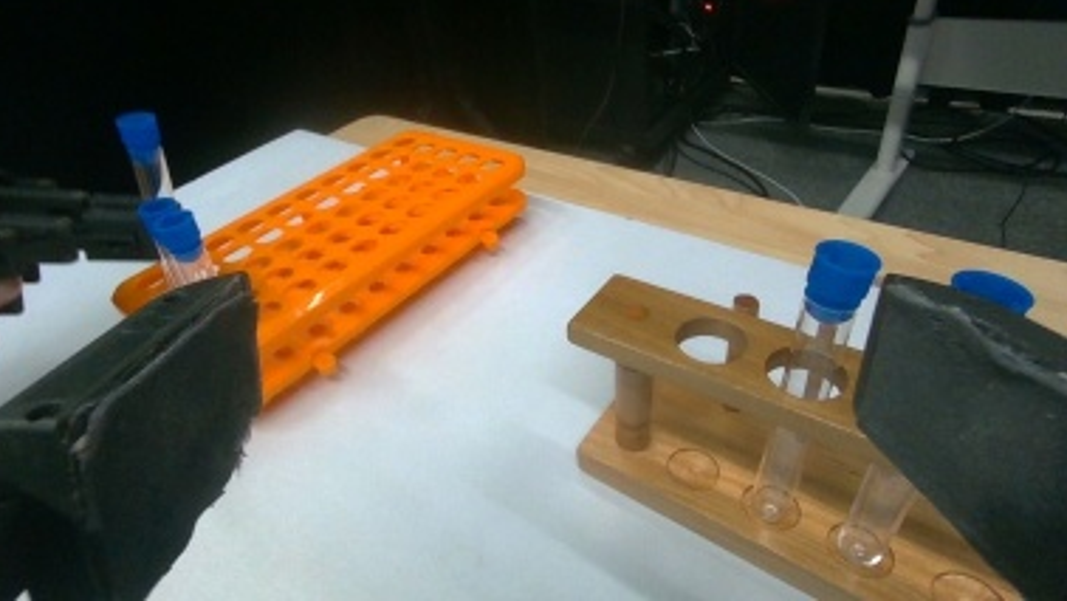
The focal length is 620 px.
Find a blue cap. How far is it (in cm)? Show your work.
Location: (845, 266)
Edge pixels: (831, 307), (853, 243)
Apparent size = √((853 - 831)² + (307 - 243)²) = 68 px
Real size ≈ 1.9 cm
Distance from the camera = focal length × real size / apparent size = 620 × 1.9 / 68 = 17.3 cm
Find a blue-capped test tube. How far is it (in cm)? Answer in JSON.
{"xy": [156, 184], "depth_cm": 28.1}
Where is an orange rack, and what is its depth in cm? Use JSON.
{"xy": [351, 241], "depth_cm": 35.8}
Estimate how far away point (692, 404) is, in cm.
26.8
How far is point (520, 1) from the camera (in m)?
1.483
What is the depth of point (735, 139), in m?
1.868
